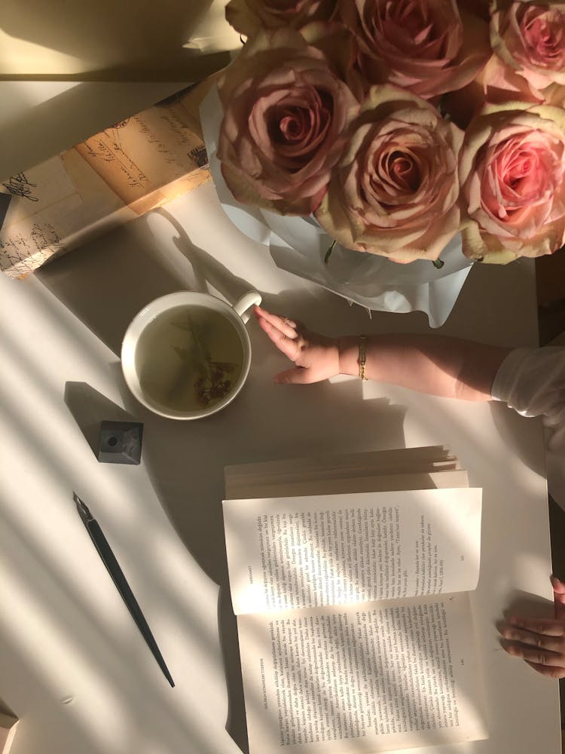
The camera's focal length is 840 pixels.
A ruler laid along the book page located at (350, 547) would read about 7.6in.
A ruler laid along the black calligraphy pen would read about 6.6in.
A ruler laid along the pink rose located at (281, 122) would read about 3.7in.
The black calligraphy pen has a width of 0.3in.
To grasp the white teacup, the gripper must open about 3.8in.
In this image, the depth of the pink rose located at (281, 122) is roughly 16.7in.
